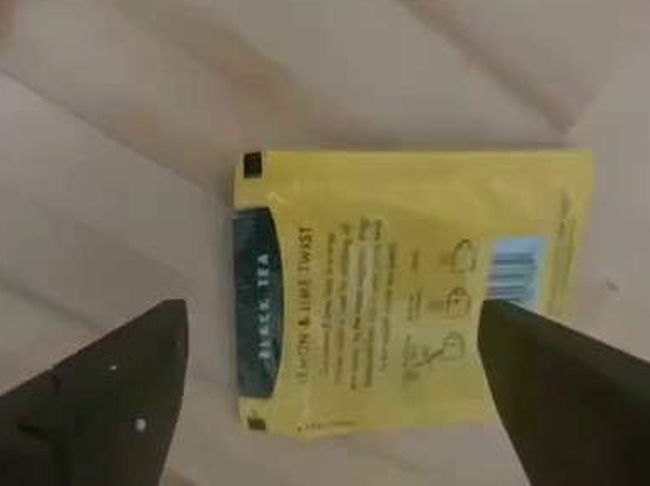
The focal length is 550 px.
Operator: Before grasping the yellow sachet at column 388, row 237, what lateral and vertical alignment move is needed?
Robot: Right 0.011 metres and up 0.013 metres.
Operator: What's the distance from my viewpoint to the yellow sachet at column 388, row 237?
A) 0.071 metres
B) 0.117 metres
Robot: B) 0.117 metres
